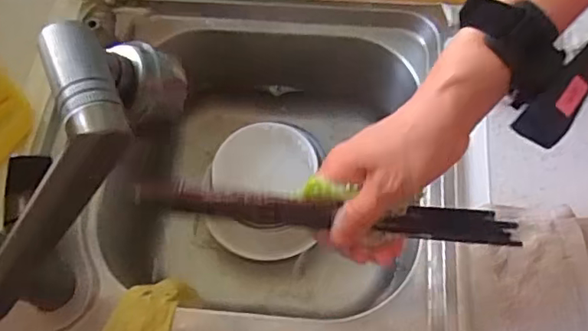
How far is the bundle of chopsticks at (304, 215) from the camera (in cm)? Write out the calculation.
Endpoints: (137, 195), (514, 230)
Actual size: about 25.3 cm
Apparent size = sqrt((514 - 137)^2 + (230 - 195)^2) = 379 px
Focal length: about 570 px
Distance from the camera = focal length * actual size / apparent size = 570 * 25.3 / 379 = 38.1 cm
